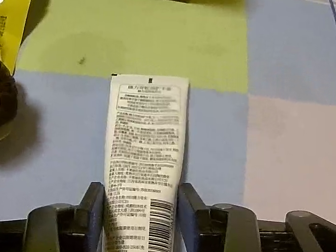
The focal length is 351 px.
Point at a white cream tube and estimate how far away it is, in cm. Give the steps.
Position in the image: (146, 135)
Endpoints: (104, 179), (178, 184)
Size in the image = sqrt((178 - 104)**2 + (184 - 179)**2) = 74 px
True size ~ 3.2 cm
Depth = focal length * true size / size in the image = 351 * 3.2 / 74 = 15.2 cm
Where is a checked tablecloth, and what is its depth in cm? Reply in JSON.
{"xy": [306, 88], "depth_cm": 20.8}
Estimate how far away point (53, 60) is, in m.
0.223
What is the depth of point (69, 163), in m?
0.188
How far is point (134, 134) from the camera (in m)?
0.156
